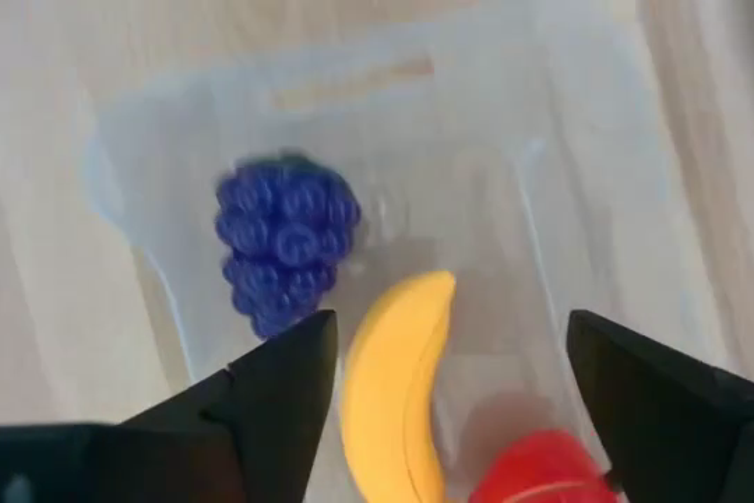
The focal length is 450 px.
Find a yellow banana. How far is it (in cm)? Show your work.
Position in the image: (404, 329)
Opposite edges: (343, 383), (431, 388)
Apparent size = √((431 − 343)² + (388 − 383)²) = 88 px
Real size ≈ 3.1 cm
Distance = focal length × real size ÷ apparent size = 450 × 3.1 ÷ 88 = 15.9 cm
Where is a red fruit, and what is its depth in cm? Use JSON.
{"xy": [543, 472], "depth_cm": 15.0}
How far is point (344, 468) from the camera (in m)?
0.189
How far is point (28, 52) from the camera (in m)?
0.185
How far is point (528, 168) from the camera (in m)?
0.192
